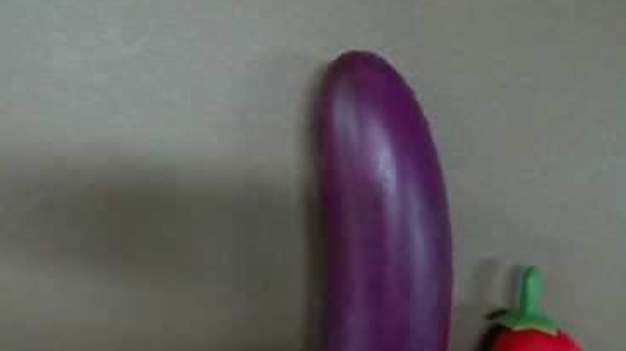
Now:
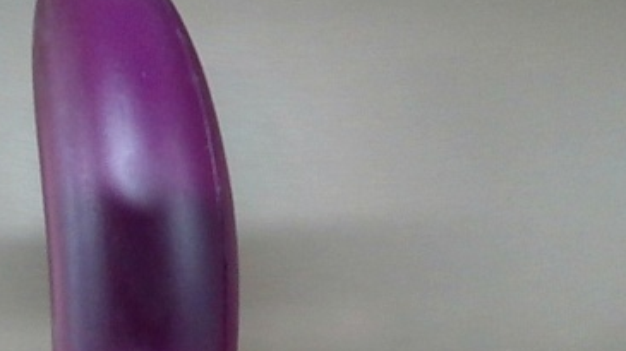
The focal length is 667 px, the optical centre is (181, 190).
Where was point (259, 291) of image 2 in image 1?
[96, 85]
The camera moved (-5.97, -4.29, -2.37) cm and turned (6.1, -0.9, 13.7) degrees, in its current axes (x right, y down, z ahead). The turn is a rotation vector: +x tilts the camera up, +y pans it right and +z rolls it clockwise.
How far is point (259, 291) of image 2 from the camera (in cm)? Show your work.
In image 1: (96, 85)
Lens distortion: small
Corrected for the turn = (96, 85) rotated by (-6.1, 0.9, -13.7) degrees = (93, 178)
Disparity in x = 93 - 259 = -166 px
Pixels from centre = 93 - 181 = -88 px
Depth = (focal length * move right - pixels from centre * move ahead) / disparity = (667 * (-5.97) - (-88) * (-2.37)) / (-166) = (-3981.99 - 208.56) / (-166) = -4190.55 / (-166) = 25.2 cm
